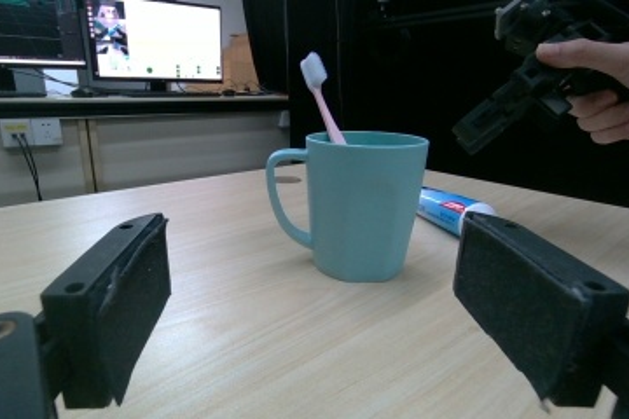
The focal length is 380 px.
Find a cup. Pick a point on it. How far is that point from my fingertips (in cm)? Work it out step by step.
Where the fingertips would meet: pixel (308, 234), depth ≈ 11.4 cm
Cup: pixel (364, 205), depth ≈ 25.3 cm
Forward = object depth - fingertip depth = 25.3 - 11.4 = 13.9 cm
Right of the fingertips ≈ 4.9 cm
Down from the fingertips ≈ -1.1 cm
Distance = sqrt(forward^2 + right^2 + down^2) = sqrt(13.9^2 + 4.9^2 + (-1.1)^2) = 14.8 cm
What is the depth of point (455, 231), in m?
0.36
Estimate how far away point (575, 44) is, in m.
0.29
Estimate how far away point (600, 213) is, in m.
0.44
